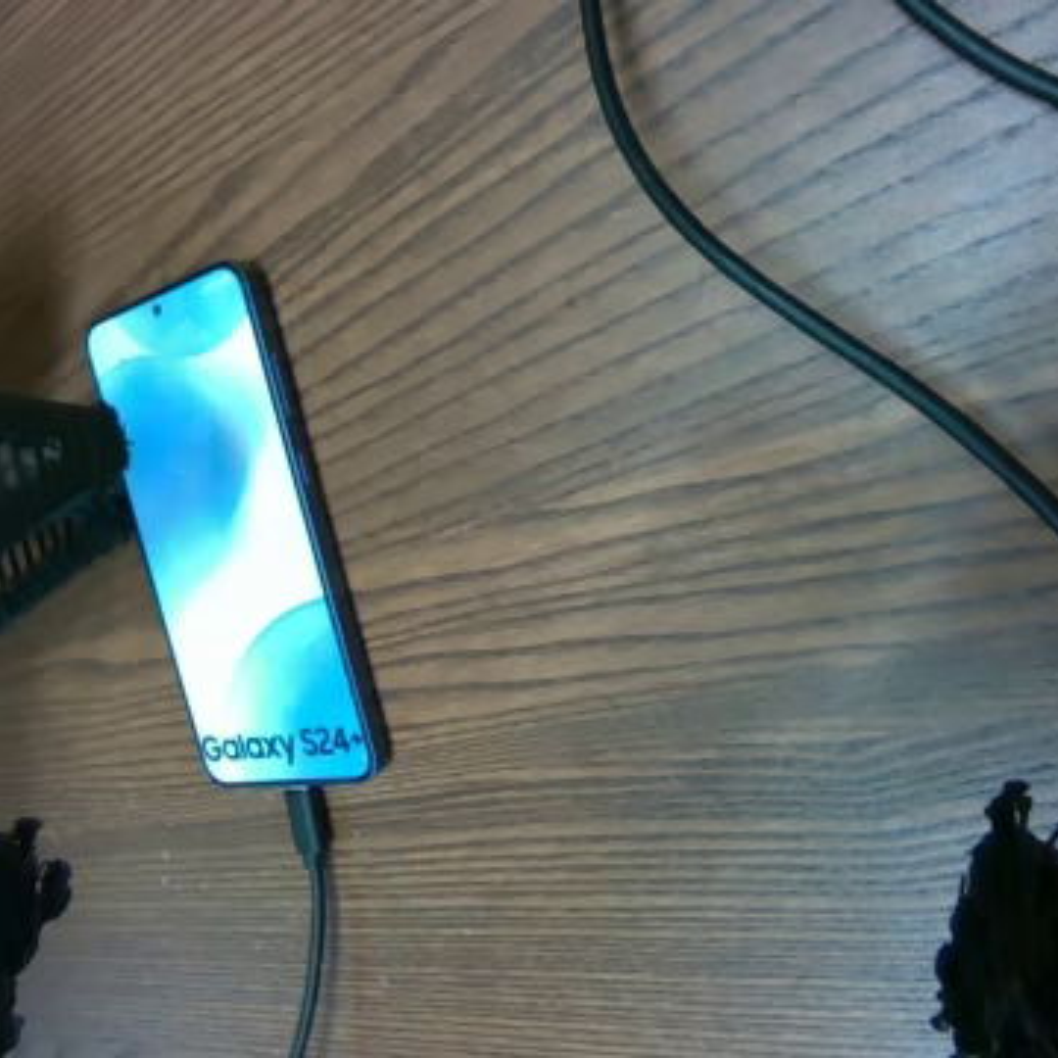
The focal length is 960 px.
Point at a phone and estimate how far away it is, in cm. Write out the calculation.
Location: (183, 351)
Edges: (169, 290), (302, 784)
Apparent span = sqrt((302 - 169)^2 + (784 - 290)^2) = 512 px
Physical span ≈ 15.6 cm
Depth = focal length * physical span / apparent span = 960 * 15.6 / 512 = 29.2 cm
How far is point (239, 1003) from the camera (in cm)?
34.7
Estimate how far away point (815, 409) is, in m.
0.212
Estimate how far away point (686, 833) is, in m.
0.247
